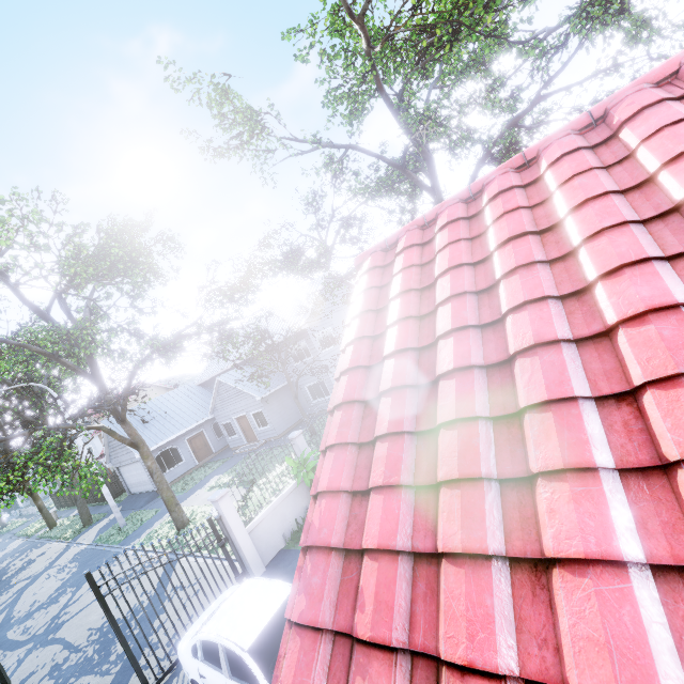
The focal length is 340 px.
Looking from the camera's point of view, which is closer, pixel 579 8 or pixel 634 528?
pixel 634 528

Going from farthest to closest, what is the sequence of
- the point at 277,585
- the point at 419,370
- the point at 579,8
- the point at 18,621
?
the point at 18,621 → the point at 579,8 → the point at 277,585 → the point at 419,370

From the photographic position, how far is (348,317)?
4086mm

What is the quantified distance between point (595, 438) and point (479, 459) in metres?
0.59

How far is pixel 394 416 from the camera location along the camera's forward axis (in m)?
2.62

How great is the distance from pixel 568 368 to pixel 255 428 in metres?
24.2

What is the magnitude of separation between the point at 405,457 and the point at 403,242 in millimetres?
2649

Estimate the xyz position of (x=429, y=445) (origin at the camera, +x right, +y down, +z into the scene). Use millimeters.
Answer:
(605, 717, 2377)

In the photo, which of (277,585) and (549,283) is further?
(277,585)

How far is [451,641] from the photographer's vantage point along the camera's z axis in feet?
5.24

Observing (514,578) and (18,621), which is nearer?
(514,578)

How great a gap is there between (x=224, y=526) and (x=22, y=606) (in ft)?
49.4

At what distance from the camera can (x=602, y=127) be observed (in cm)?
298

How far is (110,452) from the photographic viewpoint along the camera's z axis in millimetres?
27094

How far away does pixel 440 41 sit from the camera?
530 inches

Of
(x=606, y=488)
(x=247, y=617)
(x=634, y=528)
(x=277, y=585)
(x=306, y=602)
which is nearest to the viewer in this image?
(x=634, y=528)

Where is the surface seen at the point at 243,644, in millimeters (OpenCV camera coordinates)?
(-1547, 4741, 5352)

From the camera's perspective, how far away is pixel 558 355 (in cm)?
204

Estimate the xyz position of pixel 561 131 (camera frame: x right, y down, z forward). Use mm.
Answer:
(2063, -1973, 3213)

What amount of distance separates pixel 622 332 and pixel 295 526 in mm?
11185

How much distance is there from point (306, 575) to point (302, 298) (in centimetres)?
2452

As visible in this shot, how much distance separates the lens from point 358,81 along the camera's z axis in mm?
13531

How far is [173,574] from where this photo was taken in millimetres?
11938
